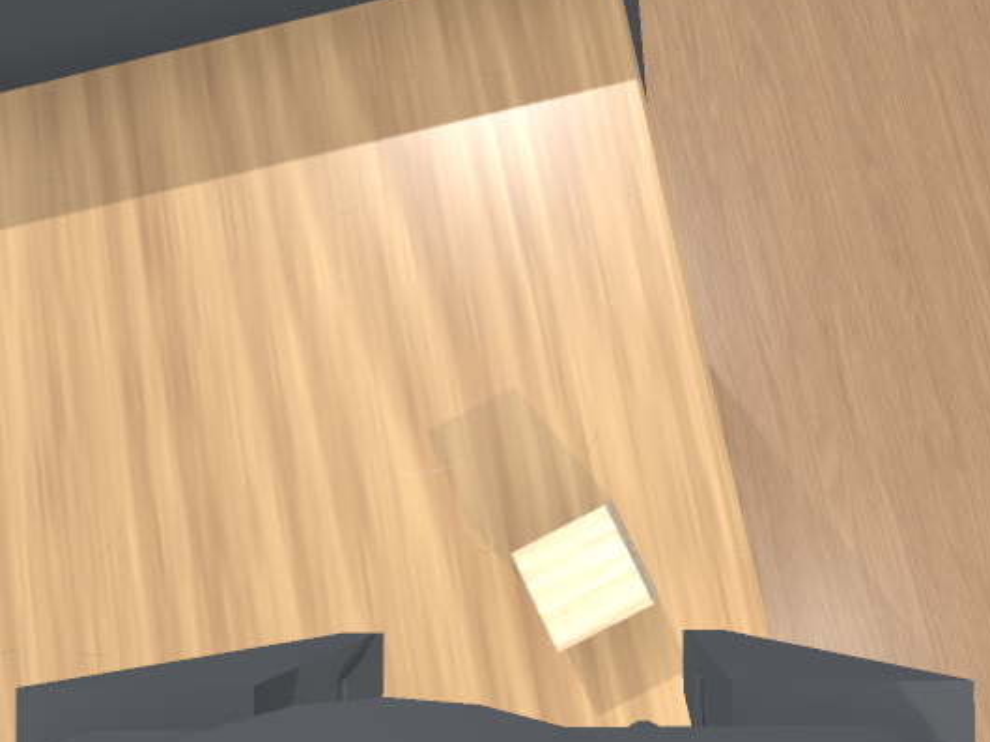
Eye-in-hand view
Q1. What translation of the gripper, in its own frame, lands the fingertips on the spot at pixel x=598, y=94? I need it in mm.
A1. 10 mm right; 161 mm up; 199 mm forward

Q2. Lateral offset direction of the spot at pixel x=492, y=533 relative to the TCP: left or right?
A2. left

Q3. From the tips of the fingers, how far is it to the cube near x=585, y=576? I need it in mm.
A3. around 143 mm

